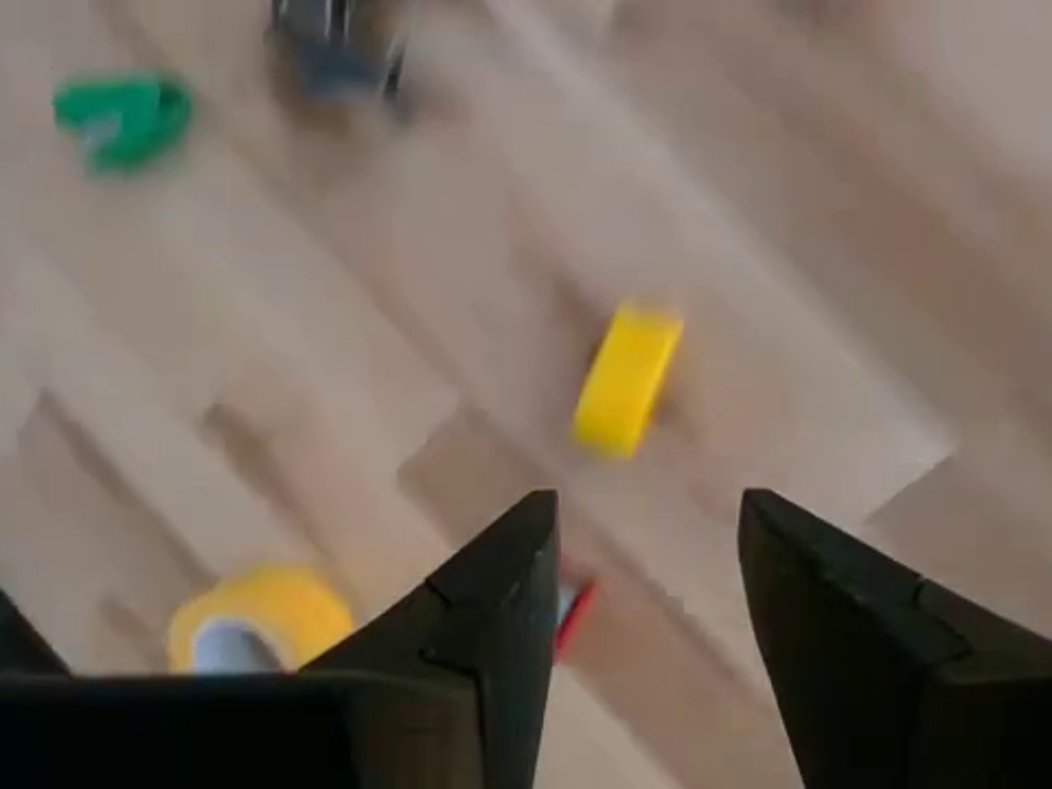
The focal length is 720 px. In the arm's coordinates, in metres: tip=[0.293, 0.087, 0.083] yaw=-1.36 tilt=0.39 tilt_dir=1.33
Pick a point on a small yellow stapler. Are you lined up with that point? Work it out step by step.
Small yellow stapler: at (630, 375)
Where the gripper would land: (748, 402)
Gap right in the image ≈ -0.027 m
Gap up in the image ≈ 0.010 m
Image right, in the arm's axes = (cos(yaw), sin(yaw)) = (cos(-1.36), sin(-1.36)) = (0.209, -0.978)
Image up, in the arm's axes = (-sin(yaw), cos(yaw)) = (0.978, 0.209)
Move = gap right · image right + gap up · image up = -0.027 · (0.209, -0.978) + 0.010 · (0.978, 0.209) = (0.004, 0.028) m
Goal = tip + move = (0.293, 0.087) + (0.004, 0.028) = (0.297, 0.115) m
Distance to move = √(0.004² + 0.028²) = 0.028 m
Lined up (within 0.02 m)? 0.028 ≥ 0.02, so no
